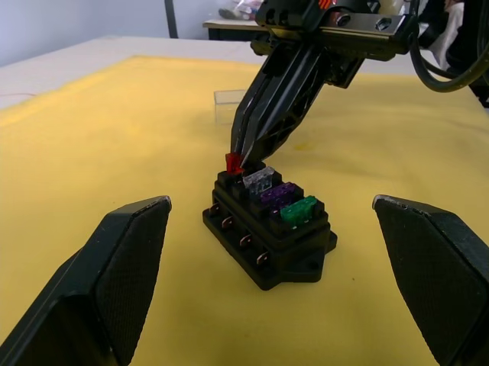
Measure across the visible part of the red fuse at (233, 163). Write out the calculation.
Physical size ≈ 1.2 cm
Edges: (233, 152), (234, 173)
Apparent size = √((234 - 233)² + (173 - 152)²) = 21 px
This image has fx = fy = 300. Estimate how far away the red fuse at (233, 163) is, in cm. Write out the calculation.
Distance = focal length · physical size / apparent size = 300 · 1.2 / 21 = 17.1 cm
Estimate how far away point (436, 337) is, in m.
0.07
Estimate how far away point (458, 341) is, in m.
0.06
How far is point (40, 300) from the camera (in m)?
0.06
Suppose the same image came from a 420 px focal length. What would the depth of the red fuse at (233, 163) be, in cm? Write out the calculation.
Distance = focal length · physical size / apparent size = 420 · 1.2 / 21 = 24.0 cm
